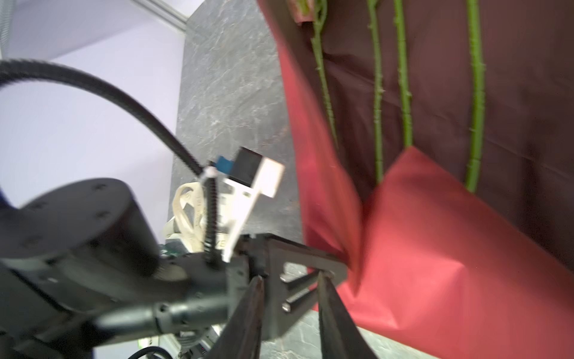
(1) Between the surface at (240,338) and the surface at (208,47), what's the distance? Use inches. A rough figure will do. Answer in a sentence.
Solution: The surface at (208,47) lies at a distance from the surface at (240,338) of about 22 in.
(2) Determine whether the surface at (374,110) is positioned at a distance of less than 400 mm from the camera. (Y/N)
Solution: Y
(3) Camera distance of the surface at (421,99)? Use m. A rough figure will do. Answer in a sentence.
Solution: The distance from the camera to the surface at (421,99) is 0.18 m.
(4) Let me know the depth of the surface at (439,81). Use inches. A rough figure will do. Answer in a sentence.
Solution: Looking through the camera, the surface at (439,81) is about 7 in away.
